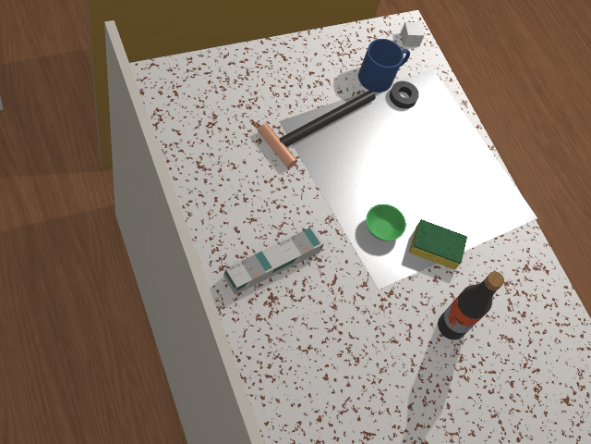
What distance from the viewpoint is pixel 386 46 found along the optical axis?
1841 millimetres

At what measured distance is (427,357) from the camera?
1568 mm

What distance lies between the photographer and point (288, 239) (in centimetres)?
159.7

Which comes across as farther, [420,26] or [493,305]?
[420,26]

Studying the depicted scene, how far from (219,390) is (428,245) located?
0.523 meters

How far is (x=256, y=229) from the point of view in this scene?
163.7 cm

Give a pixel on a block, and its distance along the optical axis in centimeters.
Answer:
(412, 34), 191.3 centimeters

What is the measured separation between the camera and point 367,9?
87.54 inches

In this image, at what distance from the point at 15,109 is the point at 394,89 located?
1.283m

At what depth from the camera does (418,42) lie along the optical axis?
76.28 inches

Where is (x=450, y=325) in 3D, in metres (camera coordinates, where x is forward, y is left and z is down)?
(1.553, -0.302, 0.201)

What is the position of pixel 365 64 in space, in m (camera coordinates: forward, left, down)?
(1.820, -0.159, -0.360)

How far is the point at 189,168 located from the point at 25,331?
2.690 feet

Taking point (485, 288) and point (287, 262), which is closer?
point (485, 288)

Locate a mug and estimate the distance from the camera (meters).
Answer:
(383, 55), 1.868 meters

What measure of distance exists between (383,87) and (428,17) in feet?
4.143

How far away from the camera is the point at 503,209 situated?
1.766 metres

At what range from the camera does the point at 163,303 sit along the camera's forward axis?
186.9 centimetres
